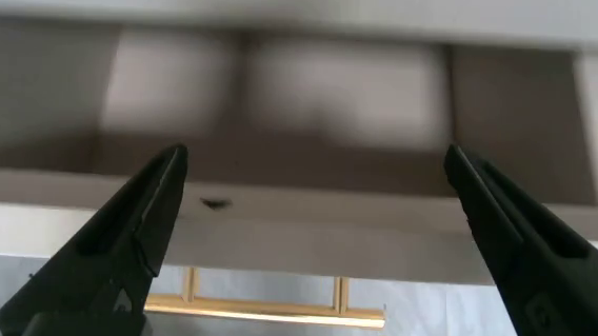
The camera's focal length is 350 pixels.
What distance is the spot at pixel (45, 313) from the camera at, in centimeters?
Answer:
Approximately 6.8 cm.
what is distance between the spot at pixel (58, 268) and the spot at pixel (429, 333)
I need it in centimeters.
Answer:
Somewhere around 58.8 cm.
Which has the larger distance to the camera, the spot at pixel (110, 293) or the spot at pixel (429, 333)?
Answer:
The spot at pixel (429, 333) is more distant.
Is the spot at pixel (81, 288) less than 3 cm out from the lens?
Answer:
No.
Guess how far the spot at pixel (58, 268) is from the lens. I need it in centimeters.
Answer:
It's about 7.6 cm away.
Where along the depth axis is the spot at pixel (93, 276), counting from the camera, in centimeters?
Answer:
Somewhere near 7.6 cm.
